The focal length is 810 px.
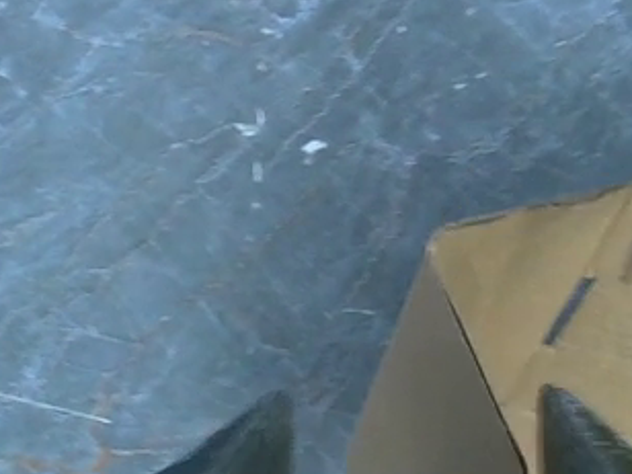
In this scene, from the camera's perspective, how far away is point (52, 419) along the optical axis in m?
0.274

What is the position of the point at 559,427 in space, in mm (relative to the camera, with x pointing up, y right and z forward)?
(-30, 39, 123)

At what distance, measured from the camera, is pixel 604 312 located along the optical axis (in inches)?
7.28

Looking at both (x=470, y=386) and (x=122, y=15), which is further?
(x=122, y=15)

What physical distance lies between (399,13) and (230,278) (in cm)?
12.8

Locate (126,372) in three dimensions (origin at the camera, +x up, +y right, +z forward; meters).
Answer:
(-0.046, -0.063, 0.280)

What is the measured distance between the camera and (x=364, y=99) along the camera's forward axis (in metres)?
0.317

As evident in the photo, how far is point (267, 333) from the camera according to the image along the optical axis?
286mm

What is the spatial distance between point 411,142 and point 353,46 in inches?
1.80

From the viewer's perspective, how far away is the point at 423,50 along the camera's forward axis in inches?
12.83

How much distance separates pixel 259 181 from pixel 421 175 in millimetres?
61

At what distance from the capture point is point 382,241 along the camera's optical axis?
0.981 ft

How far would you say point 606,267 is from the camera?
0.180 meters

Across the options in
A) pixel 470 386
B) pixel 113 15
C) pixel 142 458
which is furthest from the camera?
pixel 113 15

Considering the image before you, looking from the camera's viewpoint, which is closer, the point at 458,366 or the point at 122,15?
the point at 458,366

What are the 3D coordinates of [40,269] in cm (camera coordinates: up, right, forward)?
(-1.2, -9.3, 29.0)

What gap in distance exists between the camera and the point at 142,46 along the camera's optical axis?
32.0 centimetres

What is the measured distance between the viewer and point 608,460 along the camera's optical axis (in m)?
0.102

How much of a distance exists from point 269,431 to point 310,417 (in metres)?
0.154

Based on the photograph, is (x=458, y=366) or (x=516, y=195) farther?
(x=516, y=195)

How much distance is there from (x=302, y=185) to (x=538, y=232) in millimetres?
152

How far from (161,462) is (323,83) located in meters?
0.152

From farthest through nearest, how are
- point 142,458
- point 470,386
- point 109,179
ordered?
point 109,179, point 142,458, point 470,386
